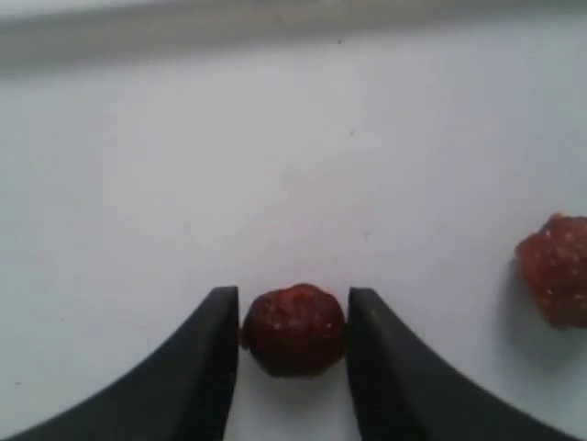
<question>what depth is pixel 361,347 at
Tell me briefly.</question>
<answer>Roughly 10 centimeters.</answer>
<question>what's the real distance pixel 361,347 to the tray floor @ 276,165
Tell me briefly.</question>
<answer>Straight line: 6 centimeters.</answer>
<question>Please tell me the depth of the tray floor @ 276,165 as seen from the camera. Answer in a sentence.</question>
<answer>It's 13 centimeters away.</answer>
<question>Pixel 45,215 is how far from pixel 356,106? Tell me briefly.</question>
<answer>approx 10 centimeters</answer>
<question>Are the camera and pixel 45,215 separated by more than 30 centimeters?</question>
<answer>no</answer>
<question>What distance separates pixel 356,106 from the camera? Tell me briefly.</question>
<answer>Somewhere near 13 centimeters.</answer>
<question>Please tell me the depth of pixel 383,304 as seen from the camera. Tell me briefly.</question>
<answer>Maybe 10 centimeters.</answer>
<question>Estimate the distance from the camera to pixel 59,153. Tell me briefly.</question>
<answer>Approximately 14 centimeters.</answer>
